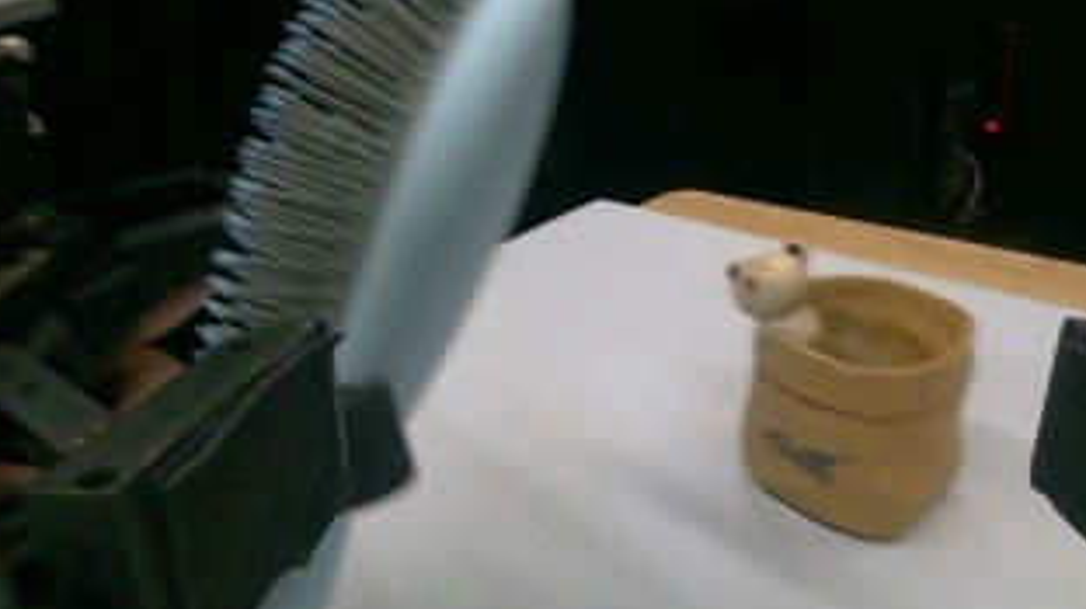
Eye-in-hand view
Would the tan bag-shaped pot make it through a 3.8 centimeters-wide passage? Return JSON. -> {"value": false}
